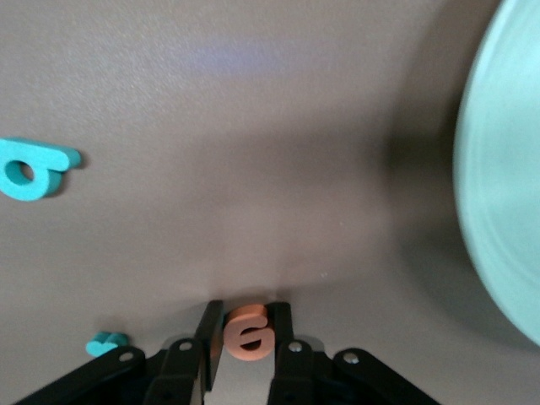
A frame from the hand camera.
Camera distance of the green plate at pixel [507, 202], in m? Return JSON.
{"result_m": 0.131}

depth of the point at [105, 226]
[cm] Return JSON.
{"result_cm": 14.9}

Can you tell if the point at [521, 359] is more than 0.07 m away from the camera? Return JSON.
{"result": true}

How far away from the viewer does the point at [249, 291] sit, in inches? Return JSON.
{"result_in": 6.1}

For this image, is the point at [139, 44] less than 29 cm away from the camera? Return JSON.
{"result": true}

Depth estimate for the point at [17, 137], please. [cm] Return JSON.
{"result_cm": 13.8}

